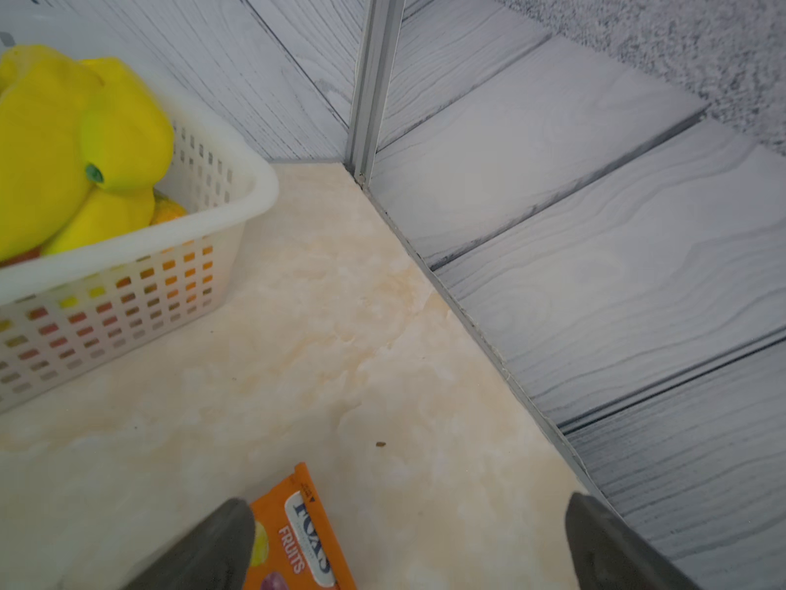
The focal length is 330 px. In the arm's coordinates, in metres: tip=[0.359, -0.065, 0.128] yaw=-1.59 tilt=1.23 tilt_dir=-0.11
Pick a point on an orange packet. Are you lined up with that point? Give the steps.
Orange packet: pixel (298, 560)
Spot straight below the gripper: (356, 567)
Gap right in the picture: about -0.030 m
Gap up in the picture: about -0.003 m
Picture right, in the arm's axes = (cos(yaw), sin(yaw)) = (cos(-1.59), sin(-1.59)) = (-0.019, -1.000)
Picture up, in the arm's axes = (-sin(yaw), cos(yaw)) = (1.000, -0.019)
Move = gap right * picture right + gap up * picture up = -0.030 * (-0.019, -1.000) + (-0.003) * (1.000, -0.019) = (-0.002, 0.030) m
Goal = tip + move = (0.359, -0.065) + (-0.002, 0.030) = (0.357, -0.035) m
Distance to move = sqrt((-0.002)^2 + 0.030^2) = 0.030 m
Lined up (within 0.02 m)? 0.030 >= 0.02, so no
